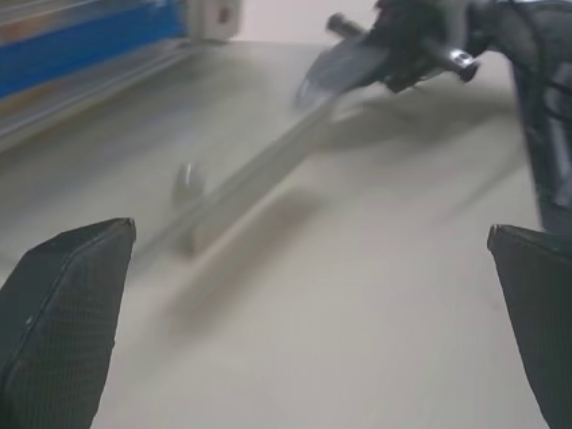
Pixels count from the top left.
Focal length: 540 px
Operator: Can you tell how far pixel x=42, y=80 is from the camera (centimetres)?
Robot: about 26.0 centimetres
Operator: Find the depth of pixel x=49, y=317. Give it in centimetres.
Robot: about 6.5 centimetres
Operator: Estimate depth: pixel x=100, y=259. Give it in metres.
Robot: about 0.083 metres
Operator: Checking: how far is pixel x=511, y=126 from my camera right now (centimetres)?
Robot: about 40.7 centimetres
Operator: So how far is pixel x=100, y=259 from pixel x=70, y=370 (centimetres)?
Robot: about 1.8 centimetres
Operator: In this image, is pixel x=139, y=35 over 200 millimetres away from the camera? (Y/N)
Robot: Y
